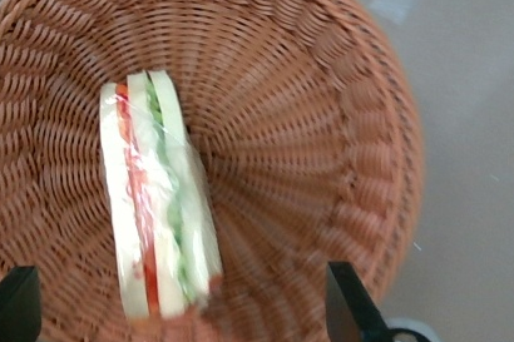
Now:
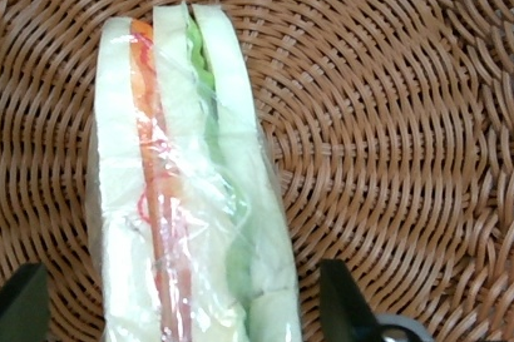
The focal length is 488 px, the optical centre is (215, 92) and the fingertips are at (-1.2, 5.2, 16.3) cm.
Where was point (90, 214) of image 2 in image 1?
[108, 195]
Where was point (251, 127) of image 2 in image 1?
[182, 142]
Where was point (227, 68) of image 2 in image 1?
[169, 109]
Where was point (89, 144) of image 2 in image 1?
[101, 158]
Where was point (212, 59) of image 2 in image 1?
[161, 105]
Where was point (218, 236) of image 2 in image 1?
[163, 200]
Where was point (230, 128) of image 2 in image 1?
[170, 144]
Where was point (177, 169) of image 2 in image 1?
[143, 169]
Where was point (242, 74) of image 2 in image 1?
[178, 111]
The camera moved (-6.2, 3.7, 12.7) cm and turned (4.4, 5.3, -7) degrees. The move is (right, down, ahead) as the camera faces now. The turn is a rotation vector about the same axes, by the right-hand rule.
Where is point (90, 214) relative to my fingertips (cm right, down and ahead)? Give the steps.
Same point in image 1: (108, 195)
Lens distortion: small
Without the rotation = (108, 195) rotated by (-4.4, -5.3, 7) degrees = (42, 221)
Shift in x = 42 - 90 = -48 px
Pixels from centre = 42 - 215 = -173 px
Depth = (focal length * move right - pixels from centre * move ahead) / shift = (488 * (-6.2) - (-173) * 12.7) / (-48) = (-3025.6 - (-2197.1)) / (-48) = -828.5 / (-48) = 17.3 cm
Right of the camera = (x - centre x) * depth / focal length = (90 - 215) * 17.3 / 488 = -4.4 cm
Down from the camera = (y - centre y) * depth / focal length = (214 - 92) * 17.3 / 488 = 4.3 cm
Offset = (right, down, depth) - fingertips = (-4.4, 4.3, 17.3) - (-1.2, 5.2, 16.3) = (-3.2, -0.9, 1.0) cm
Between the fingers? maybe
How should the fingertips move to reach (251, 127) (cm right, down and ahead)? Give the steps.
Same point in image 1: (182, 142)
Lens distortion: small
Without the rotation = (182, 142) rotated by (-4.4, -5.3, 7) degrees = (127, 174)
Shift in x = 127 - 251 = -124 px
Pixels from centre = 127 - 215 = -88 px
Depth = (focal length * move right - pixels from centre * move ahead) / shift = (488 * (-6.2) - (-88) * 12.7) / (-124) = (-3025.6 - (-1117.6)) / (-124) = -1908 / (-124) = 15.4 cm
Right of the camera = (x - centre x) * depth / focal length = (251 - 215) * 15.4 / 488 = 1.1 cm
Down from the camera = (y - centre y) * depth / focal length = (127 - 92) * 15.4 / 488 = 1.1 cm
Offset = (right, down, depth) - fingertips = (1.1, 1.1, 15.4) - (-1.2, 5.2, 16.3) = (2.3, -4.1, -0.9) cm
Between the fingers? no
